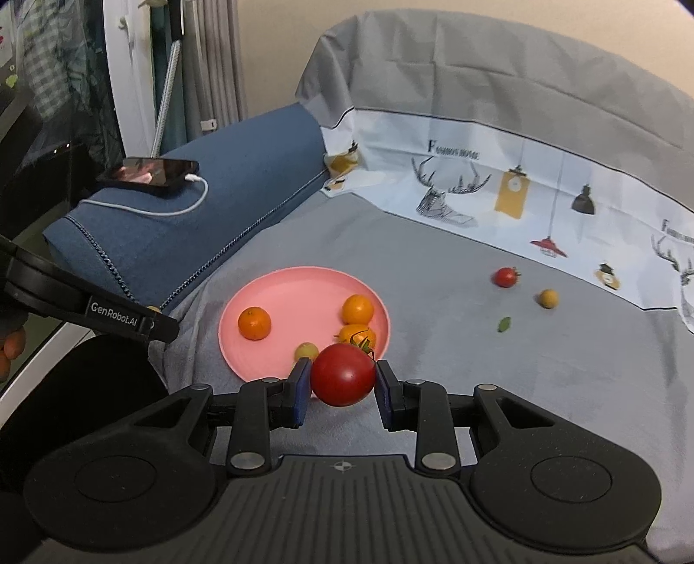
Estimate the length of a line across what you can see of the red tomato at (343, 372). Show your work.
Real size ~ 2.8 cm
Edge pixels: (343, 342), (343, 406)
Size in pixels = 406 - 342 = 64 px
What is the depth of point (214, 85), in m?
0.821
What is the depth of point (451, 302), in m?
0.435
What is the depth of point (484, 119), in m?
0.571
